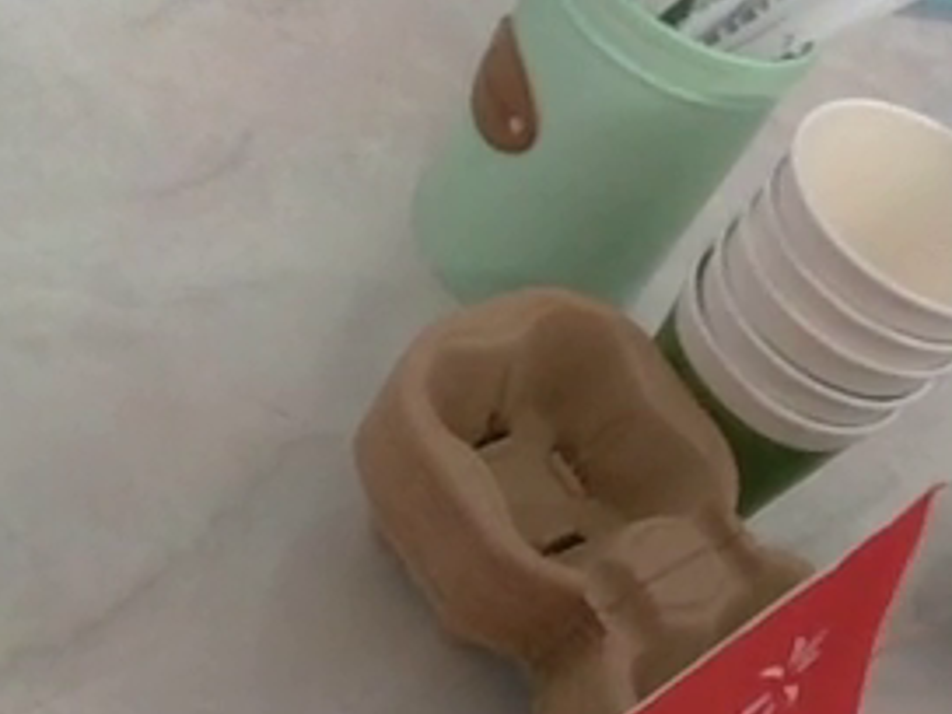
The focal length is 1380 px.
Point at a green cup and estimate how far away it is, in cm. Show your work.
Location: (607, 124)
Edges: (473, 83), (696, 215)
Apparent span = √((696 − 473)² + (215 − 83)²) = 259 px
Real span ≈ 9.8 cm
Depth = focal length × real span ÷ apparent span = 1380 × 9.8 ÷ 259 = 52.2 cm
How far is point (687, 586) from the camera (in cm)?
41.8
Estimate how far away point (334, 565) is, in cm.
48.0
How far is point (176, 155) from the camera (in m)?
0.55
